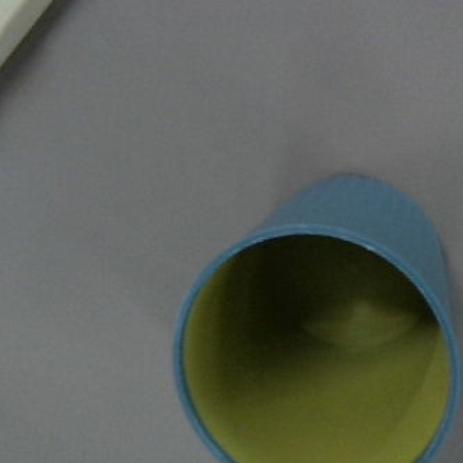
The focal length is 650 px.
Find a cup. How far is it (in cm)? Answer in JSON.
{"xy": [316, 350], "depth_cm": 26.8}
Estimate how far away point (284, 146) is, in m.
0.273
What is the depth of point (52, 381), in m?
0.310
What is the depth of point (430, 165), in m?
0.264
